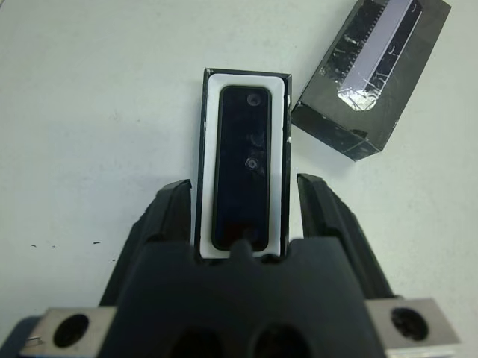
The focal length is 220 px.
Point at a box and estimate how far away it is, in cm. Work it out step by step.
Location: (205, 161)
Opposite edges: (198, 164), (289, 167)
Size in pixels = √((289 - 198)² + (167 - 164)²) = 91 px
Physical size ≈ 4.9 cm
Depth = focal length × physical size / size in pixels = 220 × 4.9 / 91 = 11.8 cm
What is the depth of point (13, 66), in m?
0.135
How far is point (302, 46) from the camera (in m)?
0.150
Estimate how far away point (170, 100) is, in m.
0.141
